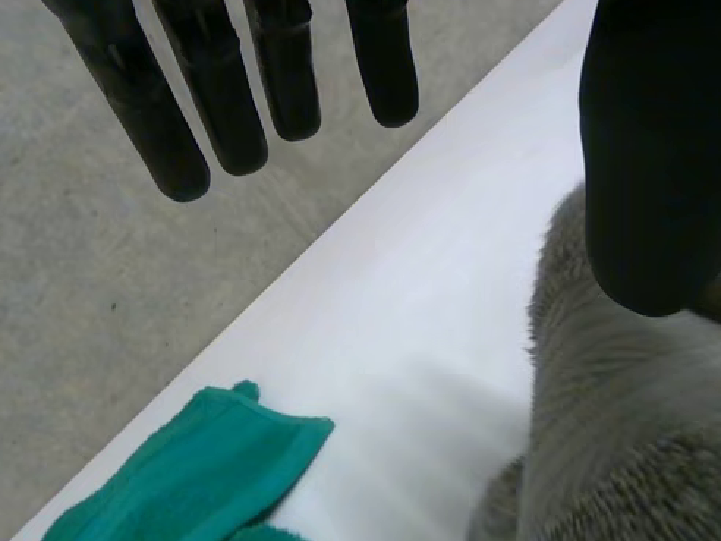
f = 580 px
How far away does pixel [59, 500] sit from the point where this was shot, in centimetres? Reply in plain English. The camera's distance to pixel [59, 500] comes out to 57.9cm.
depth of pixel [301, 304]
Report lengths in centimetres. Reply in plain English. Pixel [301, 304] has a depth from the camera of 55.0cm.
What distance is there between pixel [307, 455] and pixel [191, 386], in centimetres? Reply in plain English. From pixel [307, 455] to pixel [191, 386] it is 26.8cm.
I'd like to know the distance between pixel [84, 490] and pixel [280, 395]. Report lengths in centimetres. Reply in plain English. From pixel [84, 490] to pixel [280, 395] it is 26.6cm.
What distance separates pixel [280, 395] from the camera, in centimetres? Reply in plain English. The distance between the lens and pixel [280, 395] is 43.5cm.
the depth at pixel [84, 490], in centimetres? Reply in plain English. Looking through the camera, pixel [84, 490] is about 55.8cm away.
